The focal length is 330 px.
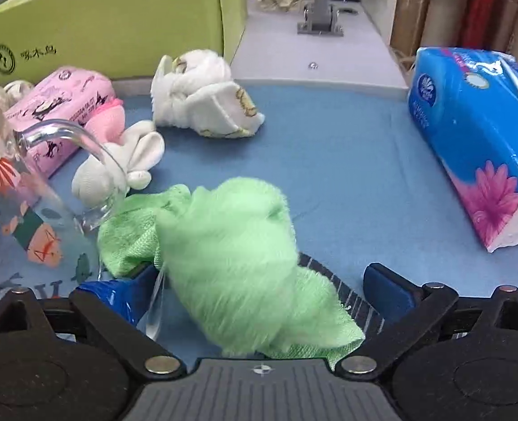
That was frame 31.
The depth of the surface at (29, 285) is 10.9cm.
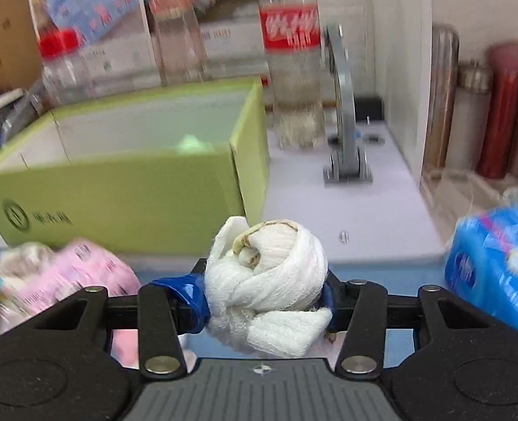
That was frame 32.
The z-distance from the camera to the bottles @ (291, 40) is 29.2cm.
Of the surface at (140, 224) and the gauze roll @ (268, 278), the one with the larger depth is the surface at (140, 224).
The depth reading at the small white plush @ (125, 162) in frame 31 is 16.5cm.
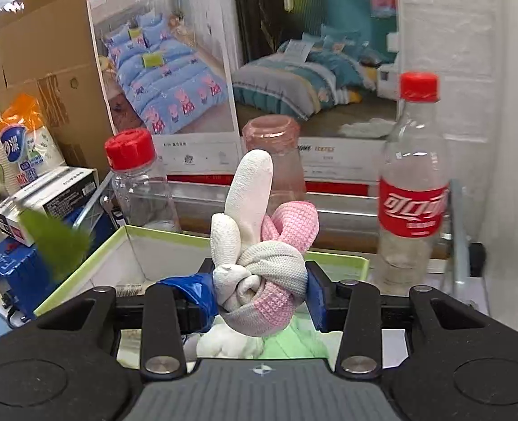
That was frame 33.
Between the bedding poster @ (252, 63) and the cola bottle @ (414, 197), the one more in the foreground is the cola bottle.
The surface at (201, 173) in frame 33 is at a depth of 46.3cm.
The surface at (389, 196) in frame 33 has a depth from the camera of 25.1cm.
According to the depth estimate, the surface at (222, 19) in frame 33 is 33.7cm from the camera.
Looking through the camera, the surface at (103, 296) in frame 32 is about 8.5cm away.
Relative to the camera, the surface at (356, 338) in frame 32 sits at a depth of 6.7cm.
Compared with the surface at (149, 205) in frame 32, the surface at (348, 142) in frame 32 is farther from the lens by 5.2cm.
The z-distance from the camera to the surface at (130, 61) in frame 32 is 44.4cm.
